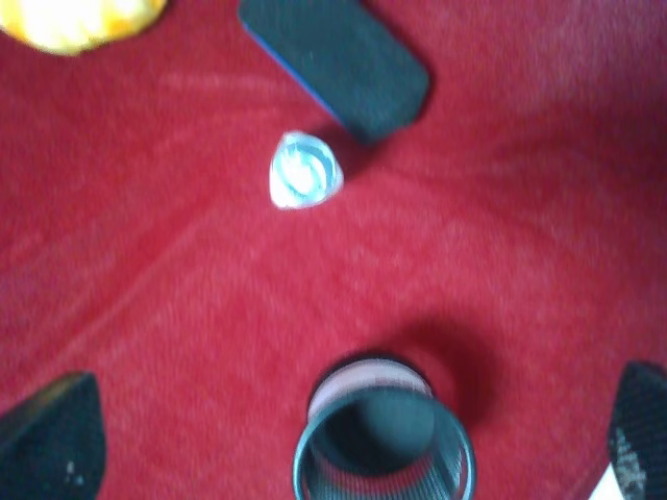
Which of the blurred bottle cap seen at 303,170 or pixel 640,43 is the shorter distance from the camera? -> the blurred bottle cap seen at 303,170
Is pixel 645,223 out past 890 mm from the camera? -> no
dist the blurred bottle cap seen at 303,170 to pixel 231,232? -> 0.110 m
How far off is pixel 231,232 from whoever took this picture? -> 0.395 m
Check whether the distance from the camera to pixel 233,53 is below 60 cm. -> yes
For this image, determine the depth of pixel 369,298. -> 0.398 m
